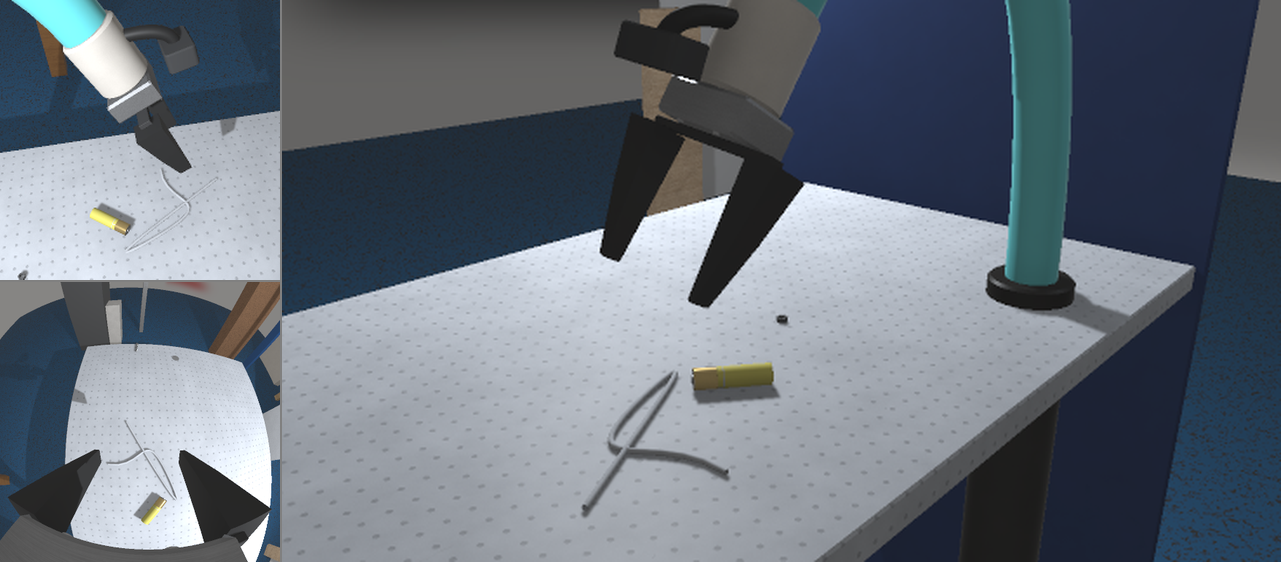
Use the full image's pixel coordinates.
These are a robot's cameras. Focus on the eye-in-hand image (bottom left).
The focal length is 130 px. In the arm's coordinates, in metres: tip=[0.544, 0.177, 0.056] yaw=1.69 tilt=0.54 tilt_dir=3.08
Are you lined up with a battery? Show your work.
Battery: pixel (154, 510)
Where the gripper would land: (136, 459)
Error right in the image ~ 0.034 m
Error up in the image ~ -0.106 m
Image right, in the arm's axes = (cos(yaw), sin(yaw)) = (cos(1.69), sin(1.69)) = (-0.119, 0.993)
Image up, in the arm's axes = (-sin(yaw), cos(yaw)) = (-0.993, -0.119)
Move = error right * image right + error up * image up = 0.034 * (-0.119, 0.993) + (-0.106) * (-0.993, -0.119) = (0.101, 0.046) m
New position = tip + move = (0.544, 0.177) + (0.101, 0.046) = (0.645, 0.223) m
Distance to move = sqrt(0.101**2 + 0.046**2) = 0.111 m
Lined up (within 0.02 m)? 0.111 >= 0.02, so no
